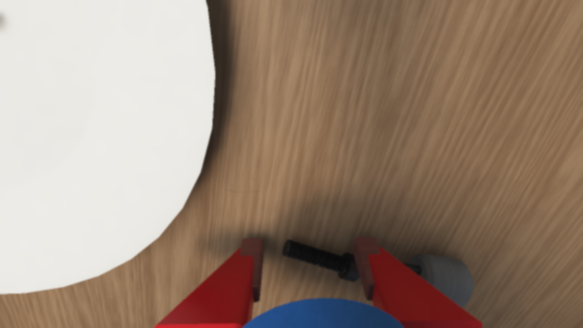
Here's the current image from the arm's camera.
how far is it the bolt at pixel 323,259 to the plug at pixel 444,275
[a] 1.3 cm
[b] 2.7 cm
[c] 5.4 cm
c
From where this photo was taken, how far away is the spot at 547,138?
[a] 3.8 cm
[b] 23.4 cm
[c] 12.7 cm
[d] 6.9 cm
c
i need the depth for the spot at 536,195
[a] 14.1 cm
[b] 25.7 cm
a
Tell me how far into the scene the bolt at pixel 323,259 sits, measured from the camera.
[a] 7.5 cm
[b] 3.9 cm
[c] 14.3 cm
c
